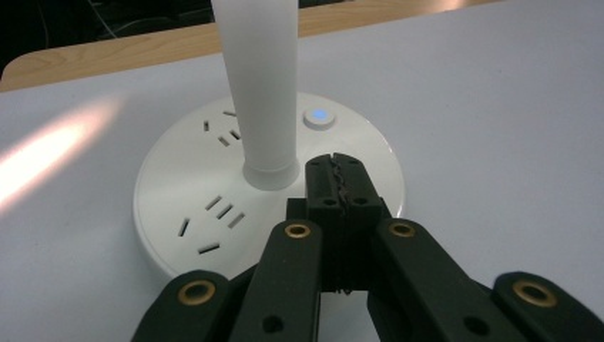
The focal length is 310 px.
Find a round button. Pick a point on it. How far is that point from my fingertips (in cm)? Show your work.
Where the fingertips would meet: pixel (328, 191), depth ≈ 11.4 cm
Round button: pixel (319, 117), depth ≈ 15.3 cm
Forward = object depth - fingertip depth = 15.3 - 11.4 = 3.9 cm
Right of the fingertips ≈ -0.1 cm
Down from the fingertips ≈ -3.4 cm
Straight-line distance = sqrt(forward^2 + right^2 + down^2) = sqrt(3.9^2 + (-0.1)^2 + (-3.4)^2) = 5.2 cm
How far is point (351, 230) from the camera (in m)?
0.077
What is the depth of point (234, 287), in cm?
6.1
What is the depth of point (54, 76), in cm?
26.1
